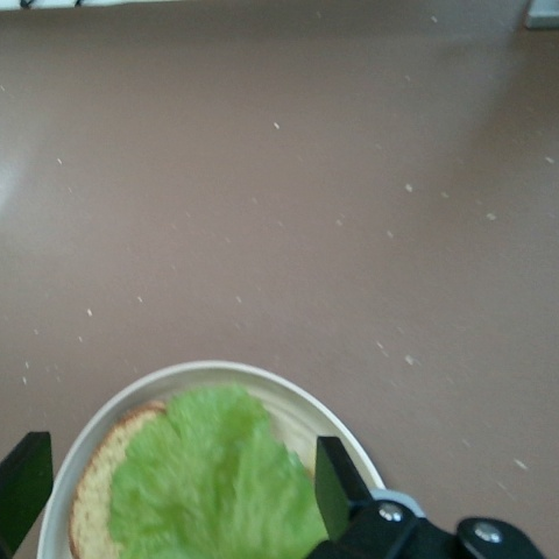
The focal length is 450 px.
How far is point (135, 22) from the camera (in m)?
0.467
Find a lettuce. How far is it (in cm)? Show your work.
Position in the image: (207, 488)
Opposite edges: (115, 472), (306, 472)
Size in pixels = 306 - 115 = 191 px
Physical size ≈ 10.7 cm
Distance from the camera = focal length * physical size / size in pixels = 450 * 10.7 / 191 = 25.2 cm
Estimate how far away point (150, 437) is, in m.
0.255
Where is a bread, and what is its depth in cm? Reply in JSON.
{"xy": [91, 542], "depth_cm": 24.9}
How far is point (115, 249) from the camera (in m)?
0.355
